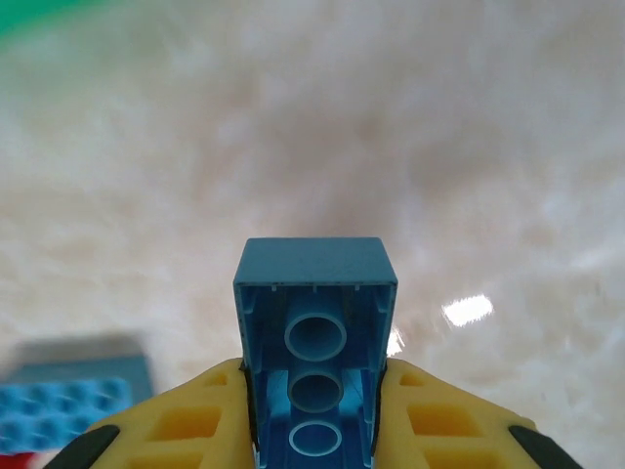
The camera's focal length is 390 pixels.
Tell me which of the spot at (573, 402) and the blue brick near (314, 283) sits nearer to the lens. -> blue brick near (314, 283)
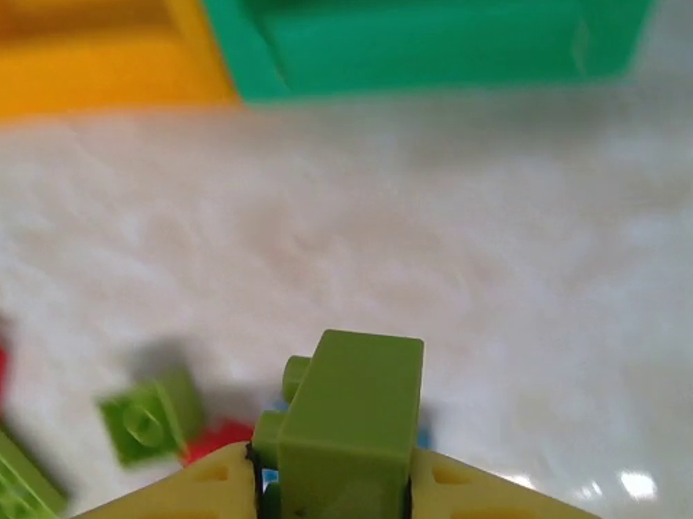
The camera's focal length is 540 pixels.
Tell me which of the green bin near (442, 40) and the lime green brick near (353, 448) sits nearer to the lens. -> lime green brick
